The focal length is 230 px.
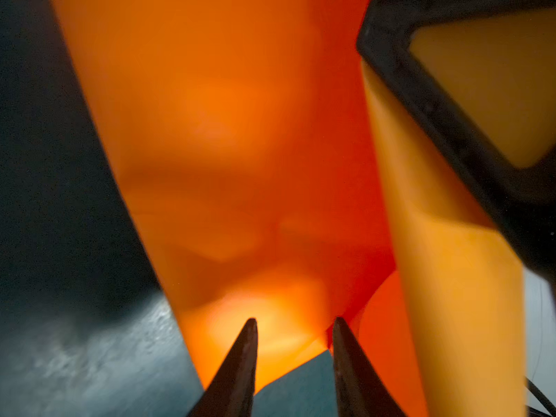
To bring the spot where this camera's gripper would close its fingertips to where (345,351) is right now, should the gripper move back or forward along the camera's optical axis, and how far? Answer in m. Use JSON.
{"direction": "back", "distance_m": 0.021}

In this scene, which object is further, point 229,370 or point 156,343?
point 156,343

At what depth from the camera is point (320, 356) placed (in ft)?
0.580

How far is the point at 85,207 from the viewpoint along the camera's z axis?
0.319 ft

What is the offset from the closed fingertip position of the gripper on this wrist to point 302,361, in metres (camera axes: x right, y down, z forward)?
(0.010, 0.044, 0.058)

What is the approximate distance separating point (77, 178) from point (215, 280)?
0.221 feet

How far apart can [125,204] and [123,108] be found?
0.036 m

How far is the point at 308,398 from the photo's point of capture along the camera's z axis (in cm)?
17.6

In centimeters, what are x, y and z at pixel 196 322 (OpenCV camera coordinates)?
(-3.9, 5.2, 11.9)

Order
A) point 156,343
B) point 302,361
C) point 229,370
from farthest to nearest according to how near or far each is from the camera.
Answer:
1. point 302,361
2. point 156,343
3. point 229,370

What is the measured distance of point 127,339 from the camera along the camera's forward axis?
0.364ft

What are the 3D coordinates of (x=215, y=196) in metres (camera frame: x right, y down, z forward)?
(-0.028, -0.005, 0.111)

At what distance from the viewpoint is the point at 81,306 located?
0.101 metres

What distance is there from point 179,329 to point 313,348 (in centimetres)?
8.3

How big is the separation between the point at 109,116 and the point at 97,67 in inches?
0.63

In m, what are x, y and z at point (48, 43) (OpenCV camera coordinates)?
(-0.078, -0.053, 0.085)

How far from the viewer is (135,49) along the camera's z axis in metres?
0.090

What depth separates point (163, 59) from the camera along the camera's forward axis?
0.306ft

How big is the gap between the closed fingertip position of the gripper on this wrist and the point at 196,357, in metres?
0.058

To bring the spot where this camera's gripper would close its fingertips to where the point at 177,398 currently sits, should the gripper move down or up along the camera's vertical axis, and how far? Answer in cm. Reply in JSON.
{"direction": "down", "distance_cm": 4.3}

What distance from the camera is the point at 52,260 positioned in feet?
0.311

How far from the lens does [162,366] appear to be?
0.395ft

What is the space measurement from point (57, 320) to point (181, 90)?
0.097m

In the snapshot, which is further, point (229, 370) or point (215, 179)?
point (215, 179)

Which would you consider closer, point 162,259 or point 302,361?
point 162,259

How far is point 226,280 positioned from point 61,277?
6.2cm

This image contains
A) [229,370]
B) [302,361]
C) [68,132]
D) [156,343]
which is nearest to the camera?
[229,370]
